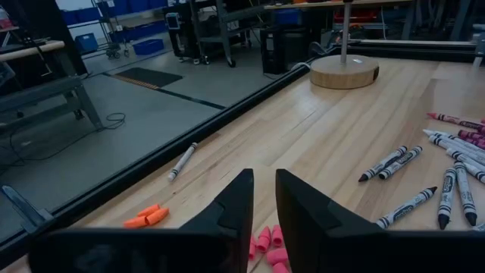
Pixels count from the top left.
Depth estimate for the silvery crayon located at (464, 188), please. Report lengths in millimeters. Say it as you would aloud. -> two hundred forty-five millimetres
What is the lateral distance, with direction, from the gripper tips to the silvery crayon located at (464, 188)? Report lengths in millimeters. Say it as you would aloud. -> right by two hundred twelve millimetres
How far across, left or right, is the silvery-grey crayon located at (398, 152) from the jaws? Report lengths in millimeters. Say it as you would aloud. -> right by one hundred eighty-one millimetres
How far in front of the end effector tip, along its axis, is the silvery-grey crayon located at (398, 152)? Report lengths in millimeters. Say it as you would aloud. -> one hundred eighty-three millimetres
